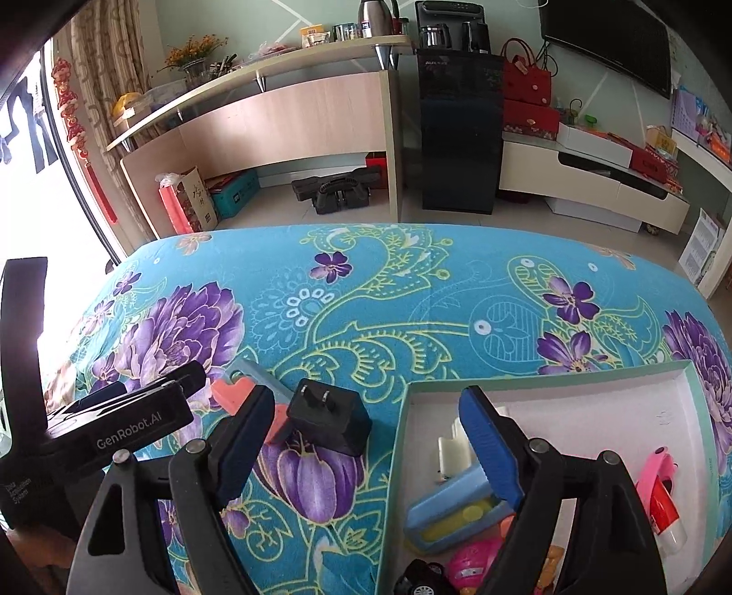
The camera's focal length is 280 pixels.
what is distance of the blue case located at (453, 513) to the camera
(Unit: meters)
~0.108 m

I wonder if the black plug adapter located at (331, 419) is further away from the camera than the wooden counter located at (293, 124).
no

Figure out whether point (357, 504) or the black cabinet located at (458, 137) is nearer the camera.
point (357, 504)

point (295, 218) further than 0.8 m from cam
yes

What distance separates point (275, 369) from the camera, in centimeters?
~21.7 cm

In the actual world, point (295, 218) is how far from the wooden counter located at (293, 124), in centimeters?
~47.7 cm

